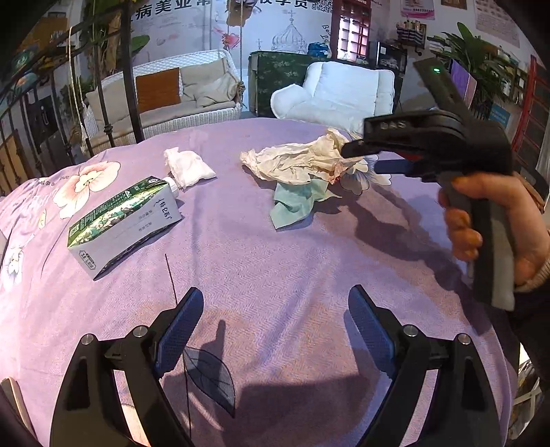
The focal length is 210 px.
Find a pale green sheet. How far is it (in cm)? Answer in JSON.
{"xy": [296, 202], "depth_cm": 22.6}
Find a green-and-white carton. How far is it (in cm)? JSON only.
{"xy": [127, 219], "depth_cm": 15.7}
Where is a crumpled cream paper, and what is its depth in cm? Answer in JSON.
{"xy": [299, 161], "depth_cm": 26.4}
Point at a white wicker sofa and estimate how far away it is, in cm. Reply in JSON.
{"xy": [177, 118], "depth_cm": 98.4}
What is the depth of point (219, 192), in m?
0.246
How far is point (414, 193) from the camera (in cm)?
26.2
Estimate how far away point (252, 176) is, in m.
0.269
